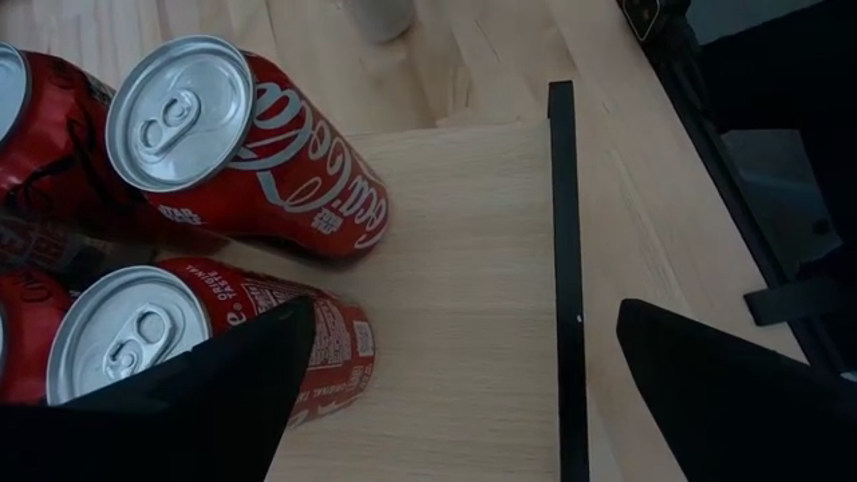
| gripper-frame in-plane TCP move to the red Coca-Cola can at x=239, y=161 | left 6.7 cm, up 3.5 cm |
| the silver can at x=135, y=322 camera distance | 11.9 cm |
| hand-cam up/down offset from the tool axis to the silver can at x=135, y=322 | down 0.5 cm |
